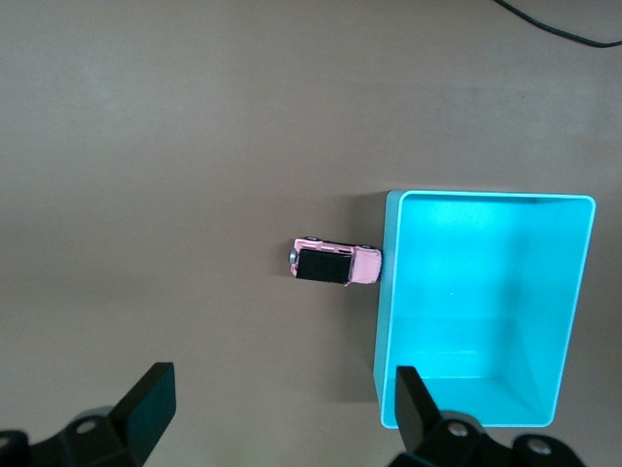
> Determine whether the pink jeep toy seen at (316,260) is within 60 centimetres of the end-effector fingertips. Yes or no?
Yes.
